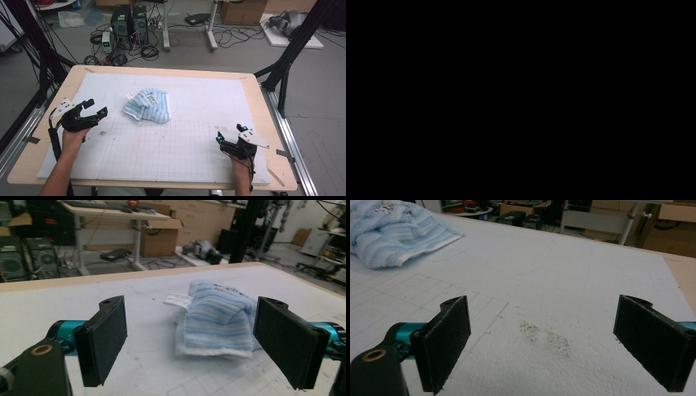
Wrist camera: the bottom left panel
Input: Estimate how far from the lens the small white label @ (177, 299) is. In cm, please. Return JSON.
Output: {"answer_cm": 24.0}
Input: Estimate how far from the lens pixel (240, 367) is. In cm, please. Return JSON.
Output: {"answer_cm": 23.0}
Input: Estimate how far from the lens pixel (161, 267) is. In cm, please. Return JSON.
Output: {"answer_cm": 221.6}
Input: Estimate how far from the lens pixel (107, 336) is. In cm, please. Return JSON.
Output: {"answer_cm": 7.6}
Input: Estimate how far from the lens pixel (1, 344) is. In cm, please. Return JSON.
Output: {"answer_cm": 20.6}
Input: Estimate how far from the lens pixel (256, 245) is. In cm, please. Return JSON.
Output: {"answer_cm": 344.7}
